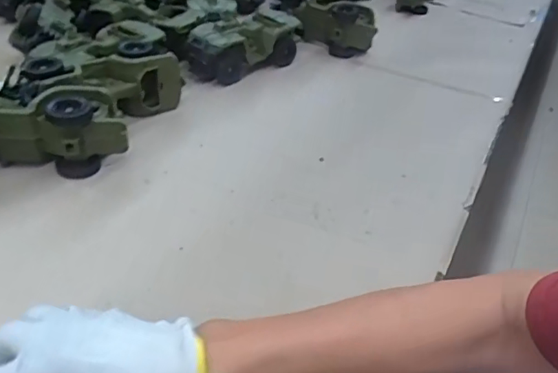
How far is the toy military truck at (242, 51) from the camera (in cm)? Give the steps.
Edges: (186, 54), (300, 25)
Real size ≈ 17.9 cm
Size in the image = √((300 - 186)² + (54 - 25)²) = 118 px
Focal length ≈ 540 px
Depth = focal length · real size / size in the image = 540 · 17.9 / 118 = 81.9 cm
